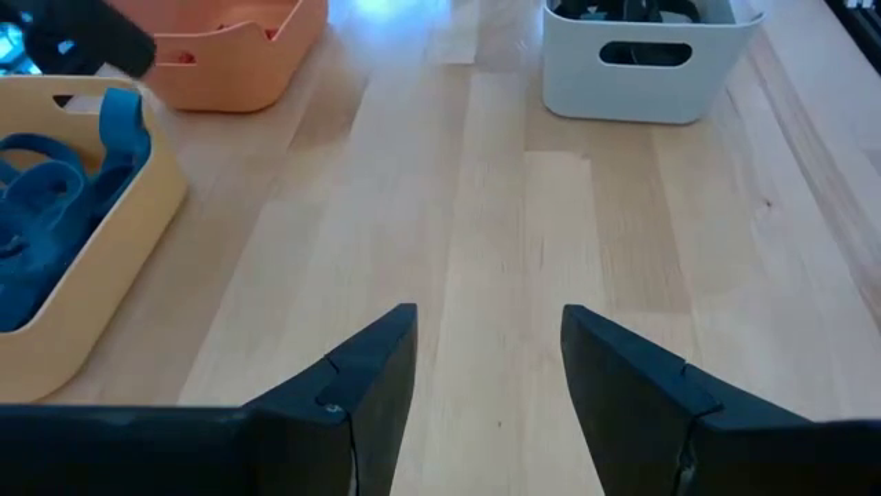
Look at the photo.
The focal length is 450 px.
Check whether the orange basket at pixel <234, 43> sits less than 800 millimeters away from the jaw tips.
yes

